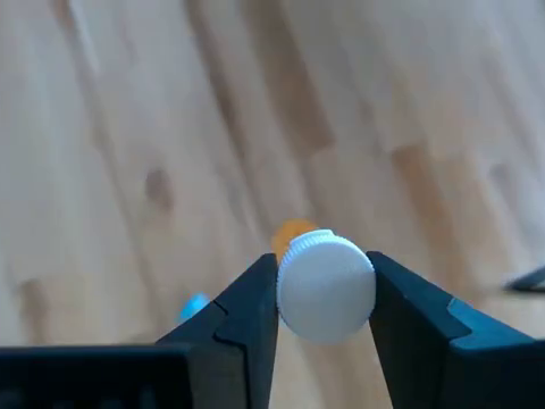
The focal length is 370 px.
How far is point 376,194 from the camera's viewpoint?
1.030 feet

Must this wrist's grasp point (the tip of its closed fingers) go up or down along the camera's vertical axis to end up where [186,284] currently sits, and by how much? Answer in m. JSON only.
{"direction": "down", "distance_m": 0.042}

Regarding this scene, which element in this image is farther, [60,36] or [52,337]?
[60,36]

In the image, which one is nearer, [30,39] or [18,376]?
[18,376]

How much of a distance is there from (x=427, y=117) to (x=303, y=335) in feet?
0.983

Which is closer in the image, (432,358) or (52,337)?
(432,358)

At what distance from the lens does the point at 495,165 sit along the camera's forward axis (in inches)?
13.18

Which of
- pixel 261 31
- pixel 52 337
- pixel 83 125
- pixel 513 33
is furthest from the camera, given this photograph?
pixel 513 33

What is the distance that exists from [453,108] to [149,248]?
0.977ft

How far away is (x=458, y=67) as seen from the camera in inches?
13.74

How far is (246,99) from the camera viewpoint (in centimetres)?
31.5

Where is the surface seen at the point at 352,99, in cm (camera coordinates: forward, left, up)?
(32.8, -7.2, 9.4)

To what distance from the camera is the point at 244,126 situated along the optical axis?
31.0cm

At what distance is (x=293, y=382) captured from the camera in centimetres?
27.8

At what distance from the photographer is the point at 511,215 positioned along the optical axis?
0.327 meters

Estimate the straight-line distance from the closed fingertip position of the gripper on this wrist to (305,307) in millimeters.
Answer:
19

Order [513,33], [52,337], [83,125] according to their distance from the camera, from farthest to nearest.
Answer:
[513,33] > [83,125] > [52,337]

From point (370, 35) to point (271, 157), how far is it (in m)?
0.156

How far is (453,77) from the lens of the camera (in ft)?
1.136

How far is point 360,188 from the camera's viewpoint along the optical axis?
1.028 feet

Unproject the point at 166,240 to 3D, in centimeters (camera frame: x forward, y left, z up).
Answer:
(28.5, 8.1, -2.7)

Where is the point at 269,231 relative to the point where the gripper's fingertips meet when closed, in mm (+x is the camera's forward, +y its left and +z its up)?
(188, 18, -3)

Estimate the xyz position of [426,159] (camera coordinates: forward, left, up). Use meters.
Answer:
(0.326, -0.139, 0.041)

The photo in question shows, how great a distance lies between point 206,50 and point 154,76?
1.94 inches

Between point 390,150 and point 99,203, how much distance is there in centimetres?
24.3

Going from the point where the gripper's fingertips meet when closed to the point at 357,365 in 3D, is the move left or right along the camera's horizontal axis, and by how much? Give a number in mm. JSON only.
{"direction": "right", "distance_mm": 51}

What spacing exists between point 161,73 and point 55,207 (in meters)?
0.135
